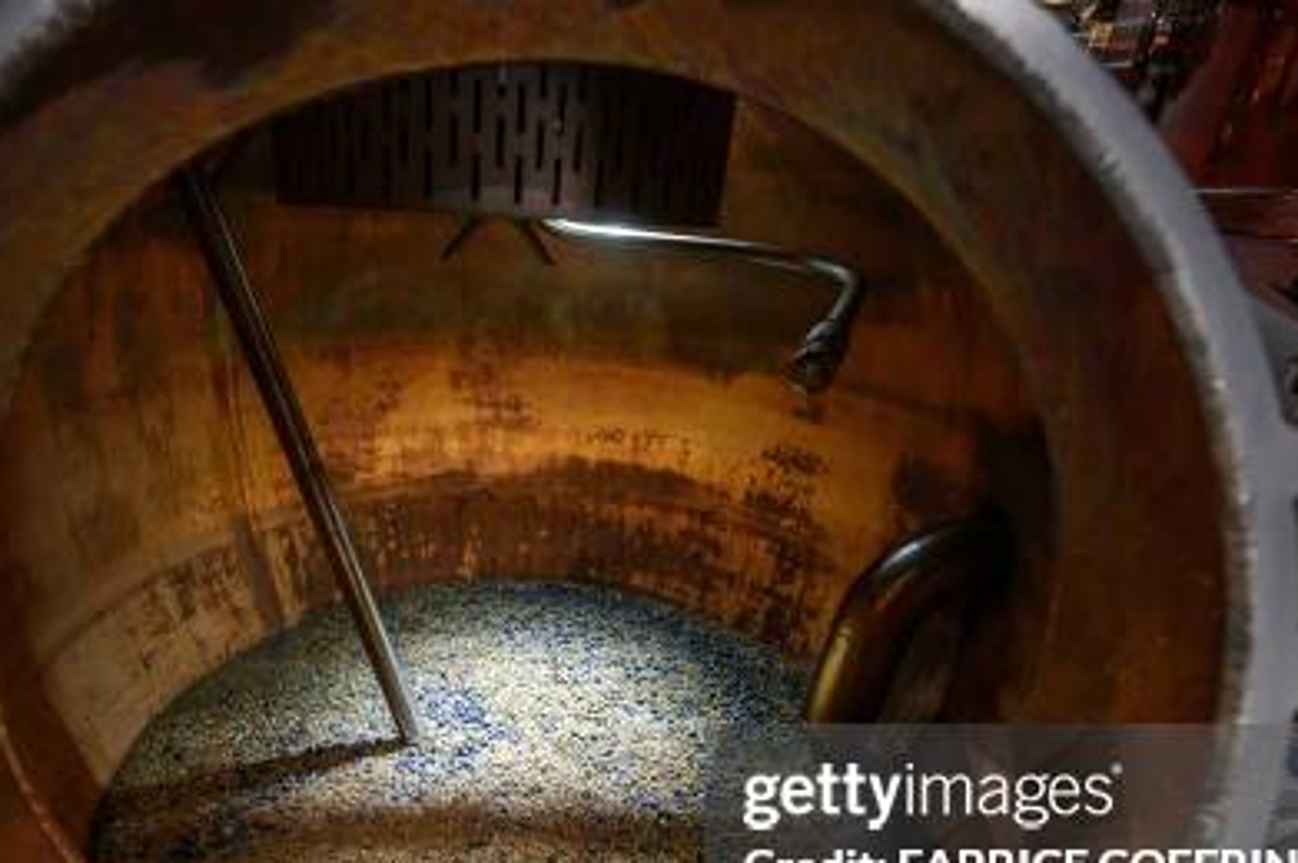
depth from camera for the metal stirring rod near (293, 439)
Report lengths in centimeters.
71.0 centimeters

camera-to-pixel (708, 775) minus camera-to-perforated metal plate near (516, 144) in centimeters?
12.8 centimeters

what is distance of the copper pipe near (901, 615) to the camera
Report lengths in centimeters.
59.9 centimeters

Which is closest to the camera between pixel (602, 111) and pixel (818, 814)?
pixel (602, 111)

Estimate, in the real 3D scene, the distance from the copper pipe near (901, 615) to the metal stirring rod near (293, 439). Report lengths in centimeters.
39.0 centimeters

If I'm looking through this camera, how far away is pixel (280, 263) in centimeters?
80.2 centimeters

